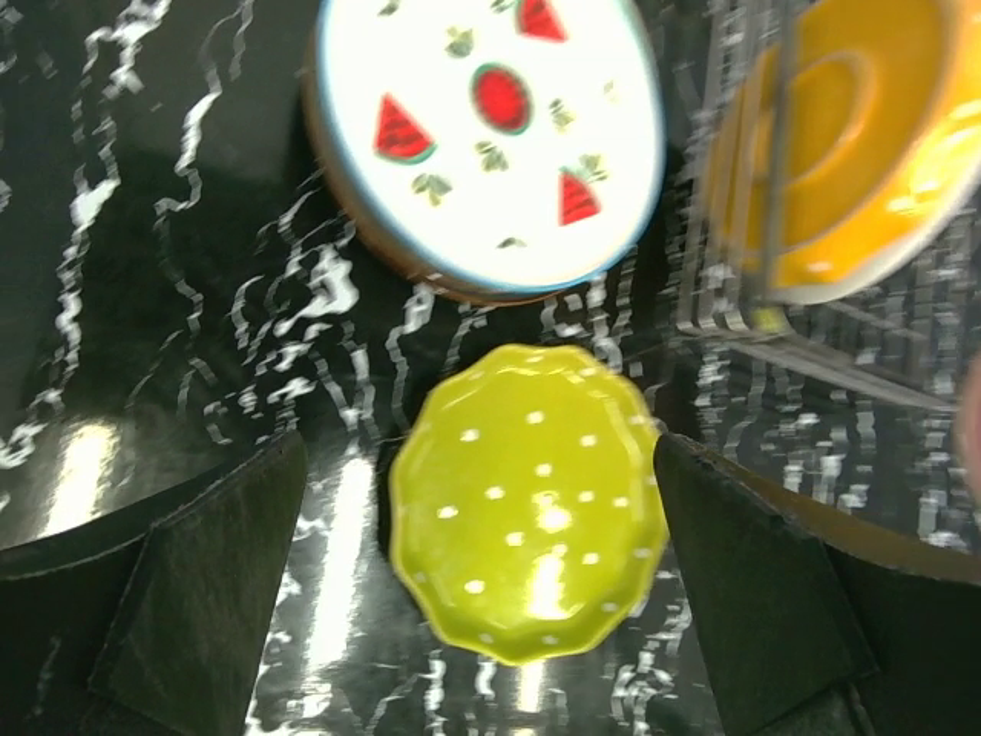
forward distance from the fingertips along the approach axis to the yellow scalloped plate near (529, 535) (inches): 3
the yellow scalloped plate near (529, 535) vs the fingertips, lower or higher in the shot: lower
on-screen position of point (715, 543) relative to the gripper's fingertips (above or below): below
